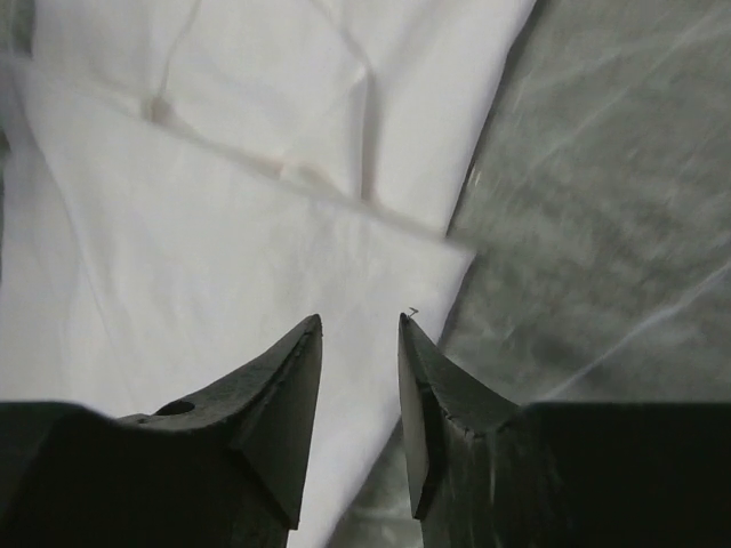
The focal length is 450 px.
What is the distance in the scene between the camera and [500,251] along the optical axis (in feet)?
0.637

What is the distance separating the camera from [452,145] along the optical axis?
0.193m

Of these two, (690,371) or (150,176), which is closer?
(690,371)

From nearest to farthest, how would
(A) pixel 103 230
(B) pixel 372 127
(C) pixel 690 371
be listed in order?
(C) pixel 690 371
(B) pixel 372 127
(A) pixel 103 230

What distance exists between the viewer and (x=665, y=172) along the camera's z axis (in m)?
0.168

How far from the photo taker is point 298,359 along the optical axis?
11.2 cm

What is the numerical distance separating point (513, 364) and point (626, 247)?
67 mm

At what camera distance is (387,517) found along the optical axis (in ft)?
0.762

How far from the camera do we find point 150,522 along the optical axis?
4.9 cm

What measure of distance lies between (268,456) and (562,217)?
14.9 cm

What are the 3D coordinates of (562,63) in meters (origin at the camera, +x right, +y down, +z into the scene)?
(0.074, -0.082, 0.176)

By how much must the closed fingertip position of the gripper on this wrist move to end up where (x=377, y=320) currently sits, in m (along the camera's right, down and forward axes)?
(0.007, 0.005, 0.065)

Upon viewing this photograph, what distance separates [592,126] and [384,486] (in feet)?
0.639

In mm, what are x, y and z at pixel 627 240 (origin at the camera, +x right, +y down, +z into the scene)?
(100, -12, 176)

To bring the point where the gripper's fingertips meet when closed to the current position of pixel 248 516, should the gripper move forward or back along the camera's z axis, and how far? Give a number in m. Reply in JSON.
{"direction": "back", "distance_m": 0.076}

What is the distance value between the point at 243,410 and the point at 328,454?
0.178 m

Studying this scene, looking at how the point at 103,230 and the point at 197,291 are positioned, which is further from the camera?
the point at 103,230

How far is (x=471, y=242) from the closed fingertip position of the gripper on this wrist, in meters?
0.075

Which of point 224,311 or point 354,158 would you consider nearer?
point 354,158

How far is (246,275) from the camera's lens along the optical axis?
241 mm

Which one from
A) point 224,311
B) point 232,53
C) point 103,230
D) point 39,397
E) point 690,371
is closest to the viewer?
point 690,371

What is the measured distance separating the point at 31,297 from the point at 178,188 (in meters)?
0.162

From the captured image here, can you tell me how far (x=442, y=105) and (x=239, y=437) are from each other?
0.164 m

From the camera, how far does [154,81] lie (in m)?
0.251

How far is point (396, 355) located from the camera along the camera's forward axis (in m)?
0.213

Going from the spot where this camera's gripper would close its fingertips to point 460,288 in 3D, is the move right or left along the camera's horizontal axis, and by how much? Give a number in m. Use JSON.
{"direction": "right", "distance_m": 0.044}

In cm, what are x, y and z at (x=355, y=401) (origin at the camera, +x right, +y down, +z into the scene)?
(-0.9, 6.5, 22.5)
